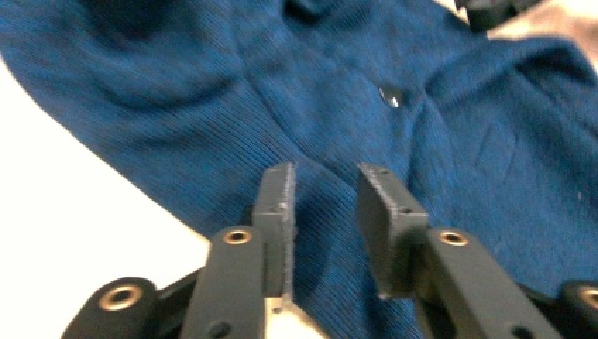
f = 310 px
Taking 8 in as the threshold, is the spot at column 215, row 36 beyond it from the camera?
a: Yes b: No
b
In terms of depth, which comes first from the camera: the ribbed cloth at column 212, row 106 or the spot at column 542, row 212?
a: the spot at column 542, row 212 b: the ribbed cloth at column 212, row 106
b
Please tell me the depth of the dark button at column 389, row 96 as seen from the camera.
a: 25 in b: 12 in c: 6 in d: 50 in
c
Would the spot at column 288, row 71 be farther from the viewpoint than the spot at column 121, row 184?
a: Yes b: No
a
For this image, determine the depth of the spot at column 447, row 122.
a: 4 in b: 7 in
b
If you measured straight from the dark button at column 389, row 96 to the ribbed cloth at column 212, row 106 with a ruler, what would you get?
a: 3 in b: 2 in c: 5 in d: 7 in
a
